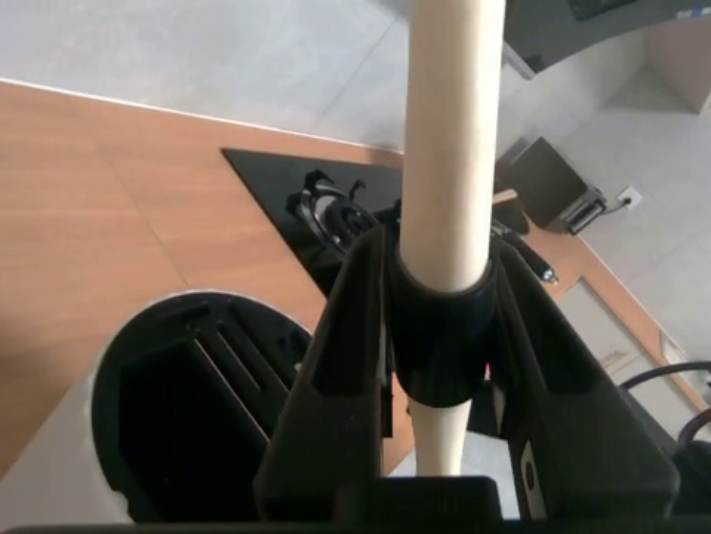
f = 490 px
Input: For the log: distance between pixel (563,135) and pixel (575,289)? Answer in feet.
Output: about 2.0 feet
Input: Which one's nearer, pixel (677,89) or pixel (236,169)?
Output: pixel (236,169)
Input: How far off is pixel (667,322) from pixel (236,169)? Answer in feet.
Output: about 5.3 feet
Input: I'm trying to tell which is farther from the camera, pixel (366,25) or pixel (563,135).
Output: pixel (563,135)
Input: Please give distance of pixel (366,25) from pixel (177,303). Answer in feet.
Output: about 2.0 feet
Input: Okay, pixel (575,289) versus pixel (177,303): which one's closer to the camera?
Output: pixel (177,303)
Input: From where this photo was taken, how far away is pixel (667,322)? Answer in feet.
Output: about 5.3 feet
